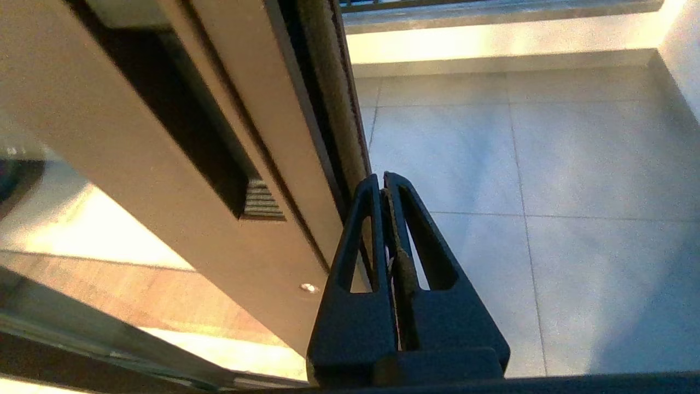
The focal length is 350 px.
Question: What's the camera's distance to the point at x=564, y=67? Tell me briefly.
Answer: The camera is separated from the point at x=564, y=67 by 58.9 inches.

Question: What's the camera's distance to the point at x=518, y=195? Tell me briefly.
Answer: The camera is separated from the point at x=518, y=195 by 47.9 inches.

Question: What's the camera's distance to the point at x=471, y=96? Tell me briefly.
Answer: The camera is separated from the point at x=471, y=96 by 59.2 inches.

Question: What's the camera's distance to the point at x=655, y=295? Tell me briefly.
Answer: The camera is separated from the point at x=655, y=295 by 38.4 inches.

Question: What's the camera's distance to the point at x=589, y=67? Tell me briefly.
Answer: The camera is separated from the point at x=589, y=67 by 58.0 inches.

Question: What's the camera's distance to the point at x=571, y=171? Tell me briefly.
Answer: The camera is separated from the point at x=571, y=171 by 48.3 inches.

